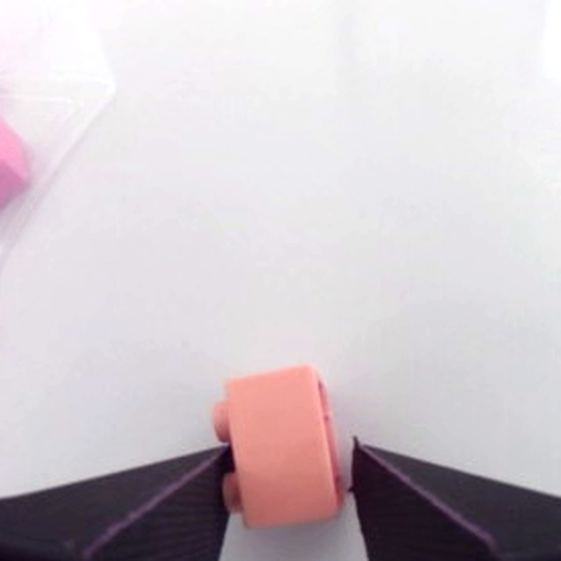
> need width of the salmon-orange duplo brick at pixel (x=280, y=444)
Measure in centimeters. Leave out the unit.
2.1
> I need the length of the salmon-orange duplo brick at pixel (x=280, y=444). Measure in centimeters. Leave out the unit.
3.2
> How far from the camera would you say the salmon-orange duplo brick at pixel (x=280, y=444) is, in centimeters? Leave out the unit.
9.0
